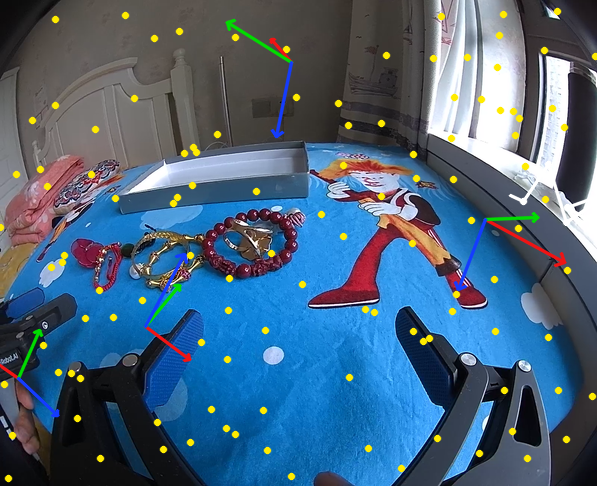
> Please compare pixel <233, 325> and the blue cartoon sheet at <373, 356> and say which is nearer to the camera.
The blue cartoon sheet at <373, 356>.
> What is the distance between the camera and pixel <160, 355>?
Approximately 2.7 inches.
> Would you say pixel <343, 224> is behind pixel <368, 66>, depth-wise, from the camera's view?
No.
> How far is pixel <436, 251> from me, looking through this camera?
Approximately 7.6 inches.
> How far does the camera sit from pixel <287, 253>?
Approximately 7.3 inches.
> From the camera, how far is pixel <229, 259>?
Approximately 7.7 inches.
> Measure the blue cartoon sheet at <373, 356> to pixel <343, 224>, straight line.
Approximately 5.4 inches.
